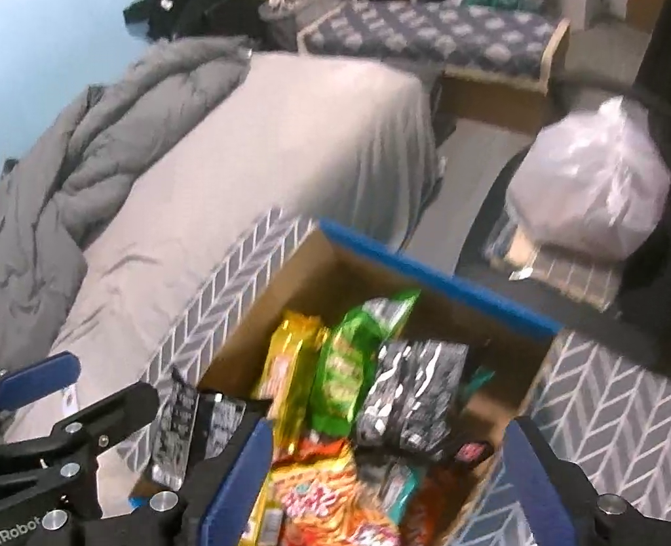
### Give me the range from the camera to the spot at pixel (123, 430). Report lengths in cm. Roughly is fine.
About 13 cm

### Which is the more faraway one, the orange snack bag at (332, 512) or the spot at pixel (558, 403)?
The spot at pixel (558, 403)

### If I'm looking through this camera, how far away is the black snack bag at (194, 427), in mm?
About 277 mm

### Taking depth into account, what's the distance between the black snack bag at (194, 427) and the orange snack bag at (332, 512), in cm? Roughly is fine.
About 13 cm

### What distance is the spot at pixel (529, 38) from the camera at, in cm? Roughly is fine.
About 120 cm

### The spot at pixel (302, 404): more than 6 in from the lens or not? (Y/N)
Y

